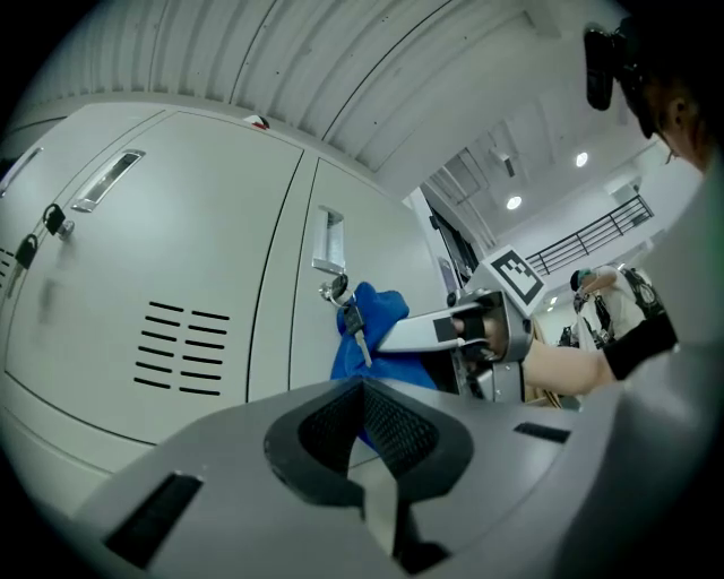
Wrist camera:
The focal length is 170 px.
- measured depth of the key at (x=353, y=327) (m): 0.14
- measured depth of the spot at (x=414, y=145) (m): 0.94
- measured depth of the spot at (x=311, y=351) (m): 0.14
- measured depth of the spot at (x=284, y=245) (m): 0.16
- measured depth of the spot at (x=295, y=287) (m): 0.16
